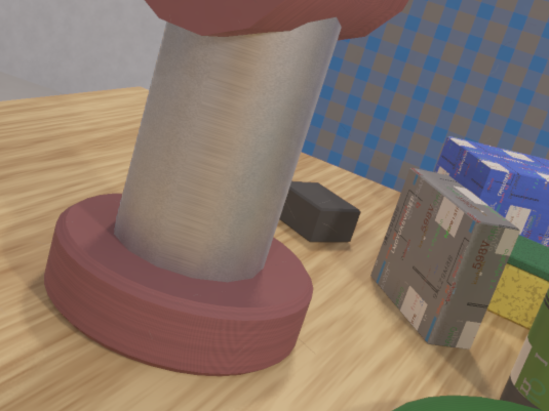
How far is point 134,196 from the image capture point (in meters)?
0.382

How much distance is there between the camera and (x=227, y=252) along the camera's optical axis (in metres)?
0.379

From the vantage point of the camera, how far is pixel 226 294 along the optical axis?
0.373 meters

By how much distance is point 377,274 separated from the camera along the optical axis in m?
0.537

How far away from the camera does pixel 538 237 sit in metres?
0.621

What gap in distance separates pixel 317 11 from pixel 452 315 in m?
0.205

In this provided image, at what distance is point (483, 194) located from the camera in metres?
0.597

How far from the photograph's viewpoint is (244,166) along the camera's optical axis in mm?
365

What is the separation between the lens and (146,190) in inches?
14.76

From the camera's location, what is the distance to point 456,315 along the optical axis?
1.549 ft

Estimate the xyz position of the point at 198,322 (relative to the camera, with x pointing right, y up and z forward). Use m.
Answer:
(-0.032, -0.049, 0.357)

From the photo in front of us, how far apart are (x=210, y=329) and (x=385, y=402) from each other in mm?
96

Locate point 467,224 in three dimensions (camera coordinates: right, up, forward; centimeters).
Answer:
(10.2, -1.0, 45.9)

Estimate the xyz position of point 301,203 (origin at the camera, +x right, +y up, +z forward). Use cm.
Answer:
(1.8, 0.1, 57.6)
